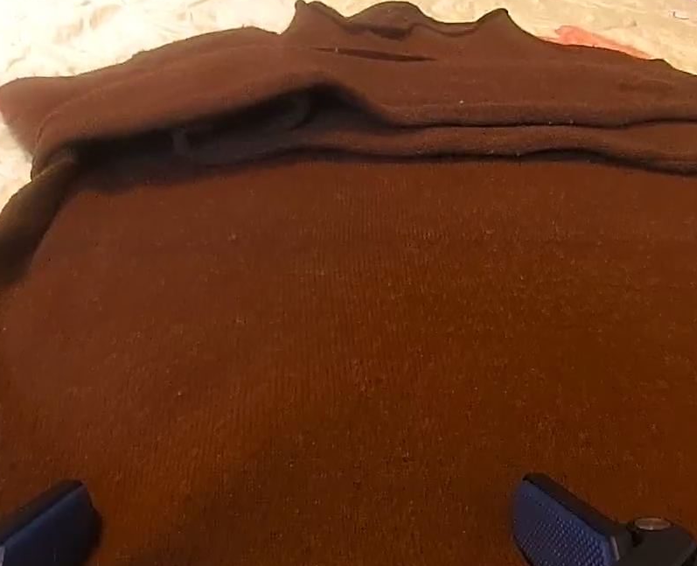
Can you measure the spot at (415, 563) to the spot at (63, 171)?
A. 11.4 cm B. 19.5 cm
B

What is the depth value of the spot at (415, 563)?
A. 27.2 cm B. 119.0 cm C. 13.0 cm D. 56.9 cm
C

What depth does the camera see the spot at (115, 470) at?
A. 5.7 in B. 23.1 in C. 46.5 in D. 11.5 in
A

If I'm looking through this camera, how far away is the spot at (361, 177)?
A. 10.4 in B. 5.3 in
A

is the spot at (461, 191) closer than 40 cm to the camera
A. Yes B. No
A

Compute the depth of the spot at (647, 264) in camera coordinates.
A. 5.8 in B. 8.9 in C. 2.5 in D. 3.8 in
B

